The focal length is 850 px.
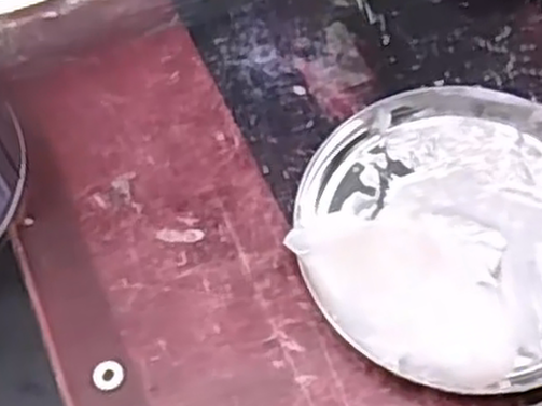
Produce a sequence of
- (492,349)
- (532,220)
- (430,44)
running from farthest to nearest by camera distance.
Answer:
1. (430,44)
2. (532,220)
3. (492,349)

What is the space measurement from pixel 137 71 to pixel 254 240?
10.1 cm

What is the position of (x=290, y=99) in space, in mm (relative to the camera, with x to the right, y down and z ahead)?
(9, -45, 372)

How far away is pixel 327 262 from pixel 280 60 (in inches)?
4.47

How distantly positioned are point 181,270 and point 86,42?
127 mm

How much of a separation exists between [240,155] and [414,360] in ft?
0.376

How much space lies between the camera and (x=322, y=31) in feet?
1.281

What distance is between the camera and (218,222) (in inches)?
13.47

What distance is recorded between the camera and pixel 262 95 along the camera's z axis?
0.374m

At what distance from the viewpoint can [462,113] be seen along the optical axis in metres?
0.364

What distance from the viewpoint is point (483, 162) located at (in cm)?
35.2

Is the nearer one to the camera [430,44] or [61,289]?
[61,289]

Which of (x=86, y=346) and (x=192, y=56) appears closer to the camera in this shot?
(x=86, y=346)

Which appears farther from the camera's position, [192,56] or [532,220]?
[192,56]

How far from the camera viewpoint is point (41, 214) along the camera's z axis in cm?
34.5

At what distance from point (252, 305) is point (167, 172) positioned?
7.0 cm

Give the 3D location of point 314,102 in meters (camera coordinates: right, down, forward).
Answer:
(0.019, -0.044, 0.371)

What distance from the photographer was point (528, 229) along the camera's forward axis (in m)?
0.331

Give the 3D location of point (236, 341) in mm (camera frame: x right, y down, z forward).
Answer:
(-13, 52, 317)

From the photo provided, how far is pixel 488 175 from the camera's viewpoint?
0.349 metres

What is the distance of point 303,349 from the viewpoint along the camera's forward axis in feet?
1.033

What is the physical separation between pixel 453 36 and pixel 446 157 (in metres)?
0.066

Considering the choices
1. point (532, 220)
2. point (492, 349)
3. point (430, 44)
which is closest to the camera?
point (492, 349)
